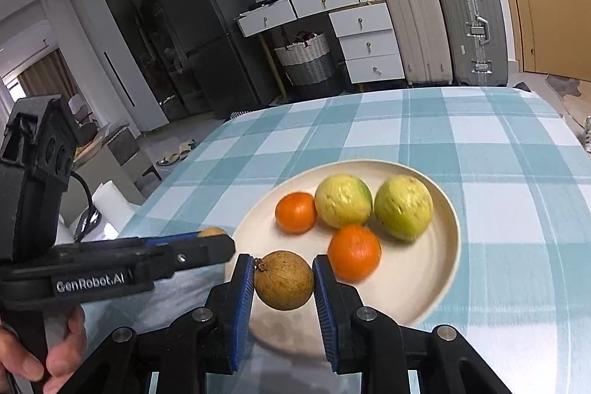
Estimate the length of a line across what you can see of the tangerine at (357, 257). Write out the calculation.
Physical size ≈ 4.1 cm
Edges: (342, 227), (366, 276)
Size in the image = √((366 − 342)² + (276 − 227)²) = 55 px
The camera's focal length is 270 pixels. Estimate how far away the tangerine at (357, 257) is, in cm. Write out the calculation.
Distance = focal length × physical size / size in the image = 270 × 4.1 / 55 = 20.1 cm
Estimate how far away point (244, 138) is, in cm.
50.2
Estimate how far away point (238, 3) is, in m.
1.661
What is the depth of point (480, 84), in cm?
110.7
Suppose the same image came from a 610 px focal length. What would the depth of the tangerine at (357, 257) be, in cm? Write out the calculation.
Distance = focal length × physical size / size in the image = 610 × 4.1 / 55 = 45.5 cm
